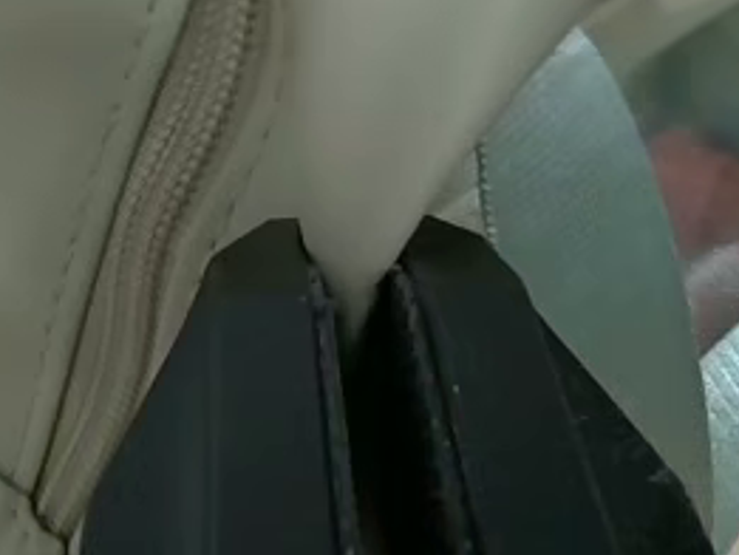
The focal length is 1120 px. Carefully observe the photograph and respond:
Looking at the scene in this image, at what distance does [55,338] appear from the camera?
0.406 ft

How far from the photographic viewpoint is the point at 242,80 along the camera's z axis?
4.08 inches

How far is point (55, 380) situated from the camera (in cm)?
12.6

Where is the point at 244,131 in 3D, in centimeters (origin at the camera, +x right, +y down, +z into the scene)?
(-1.2, -1.4, 10.5)

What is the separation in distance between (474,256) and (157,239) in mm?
41

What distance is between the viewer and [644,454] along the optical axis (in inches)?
2.77

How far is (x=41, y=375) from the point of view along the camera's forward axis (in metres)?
0.126

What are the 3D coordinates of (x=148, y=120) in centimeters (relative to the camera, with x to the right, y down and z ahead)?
(-2.2, -1.6, 11.0)

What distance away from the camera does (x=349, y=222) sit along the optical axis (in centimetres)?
8.9

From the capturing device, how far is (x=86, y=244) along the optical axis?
0.387 ft

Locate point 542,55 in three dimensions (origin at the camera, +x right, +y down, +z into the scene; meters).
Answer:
(0.014, -0.018, 0.091)

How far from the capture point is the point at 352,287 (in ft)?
0.287

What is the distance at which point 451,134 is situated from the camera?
0.283 feet
